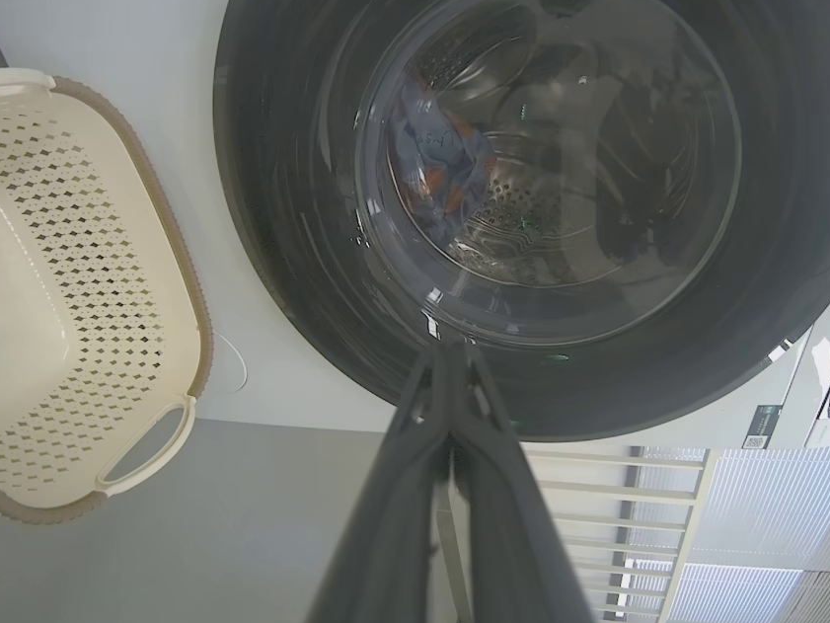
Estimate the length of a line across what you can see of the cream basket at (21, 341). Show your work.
Actual size: about 29.1 cm
Edge pixels: (21, 69), (21, 520)
Apparent size = 520 - 69 = 451 px
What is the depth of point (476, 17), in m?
0.328
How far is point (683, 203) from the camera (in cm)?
36.0
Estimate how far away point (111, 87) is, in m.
0.377
